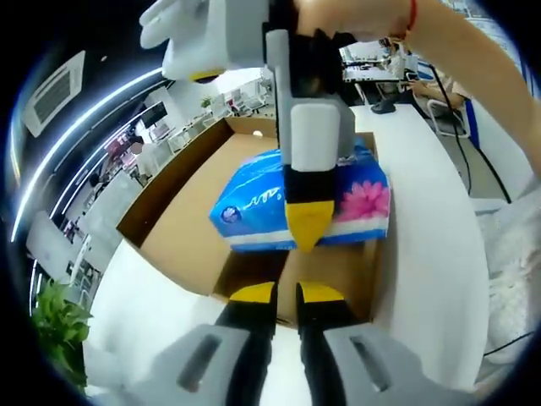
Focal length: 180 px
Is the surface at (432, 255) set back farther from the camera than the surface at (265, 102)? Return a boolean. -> false
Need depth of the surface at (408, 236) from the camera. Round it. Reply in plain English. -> Seen from the camera, the surface at (408, 236) lies at a depth of 8 inches.
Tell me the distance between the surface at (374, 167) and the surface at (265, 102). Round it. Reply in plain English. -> The segment joining the surface at (374, 167) and the surface at (265, 102) has a length of 180 inches.
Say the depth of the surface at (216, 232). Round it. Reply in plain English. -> The depth of the surface at (216, 232) is 8 inches.
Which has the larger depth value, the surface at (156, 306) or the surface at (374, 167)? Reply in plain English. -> Comparing the surface at (156, 306) with the surface at (374, 167), the object at greater depth is the surface at (156, 306).
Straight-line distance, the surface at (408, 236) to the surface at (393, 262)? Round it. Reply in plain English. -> The vector from the surface at (408, 236) to the surface at (393, 262) has a length of 2 inches.
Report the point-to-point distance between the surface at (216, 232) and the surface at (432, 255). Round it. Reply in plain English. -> The actual distance between the surface at (216, 232) and the surface at (432, 255) is close to 11 inches.
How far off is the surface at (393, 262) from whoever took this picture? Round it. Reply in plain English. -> From the viewpoint of this photo, the surface at (393, 262) is 8 inches away.
